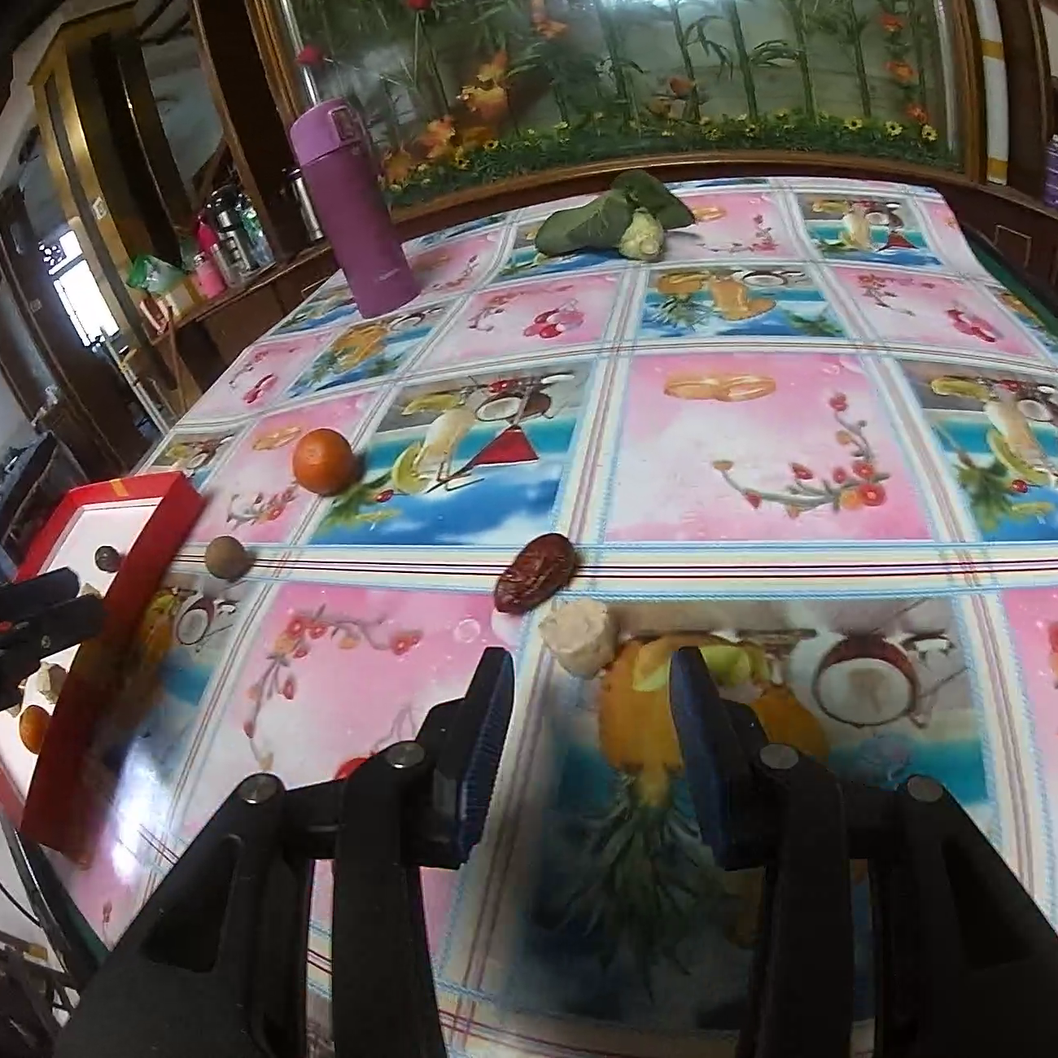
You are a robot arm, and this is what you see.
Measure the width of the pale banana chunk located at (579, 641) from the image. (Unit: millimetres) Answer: about 23 mm
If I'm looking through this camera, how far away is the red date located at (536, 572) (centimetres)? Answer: about 16.2 cm
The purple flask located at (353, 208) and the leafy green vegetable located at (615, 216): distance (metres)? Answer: about 0.235 m
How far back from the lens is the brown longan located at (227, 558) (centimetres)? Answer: about 20.2 cm
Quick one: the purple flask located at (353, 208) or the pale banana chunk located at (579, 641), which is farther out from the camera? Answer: the purple flask
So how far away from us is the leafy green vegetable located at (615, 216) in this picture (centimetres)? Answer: about 35.3 cm
